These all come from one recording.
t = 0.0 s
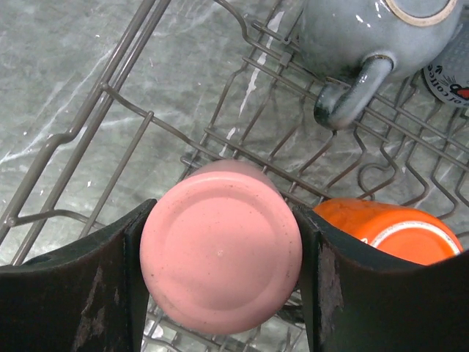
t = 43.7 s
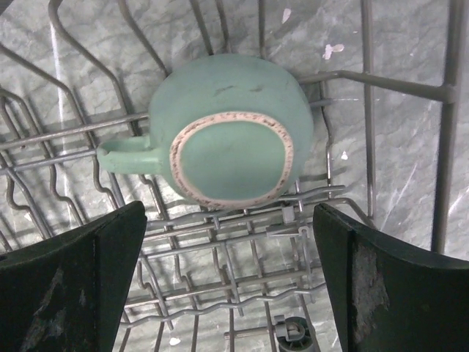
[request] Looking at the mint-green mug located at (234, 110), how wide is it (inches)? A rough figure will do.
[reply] 3 inches
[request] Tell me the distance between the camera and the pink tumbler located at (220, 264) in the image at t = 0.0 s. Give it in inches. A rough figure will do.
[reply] 4 inches
